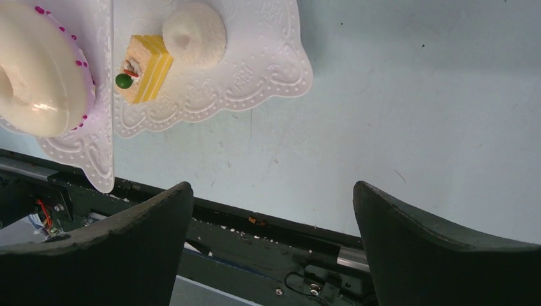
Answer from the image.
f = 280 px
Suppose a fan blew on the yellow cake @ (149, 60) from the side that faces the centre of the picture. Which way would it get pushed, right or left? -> left
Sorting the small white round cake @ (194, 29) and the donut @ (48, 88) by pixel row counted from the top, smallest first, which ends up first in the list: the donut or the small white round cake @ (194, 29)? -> the small white round cake
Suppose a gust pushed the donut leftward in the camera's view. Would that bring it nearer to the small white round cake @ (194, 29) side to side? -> no
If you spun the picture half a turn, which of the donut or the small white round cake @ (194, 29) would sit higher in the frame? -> the donut
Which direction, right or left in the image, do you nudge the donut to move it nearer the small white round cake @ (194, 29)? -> right
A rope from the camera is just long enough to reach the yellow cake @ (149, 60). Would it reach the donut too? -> yes
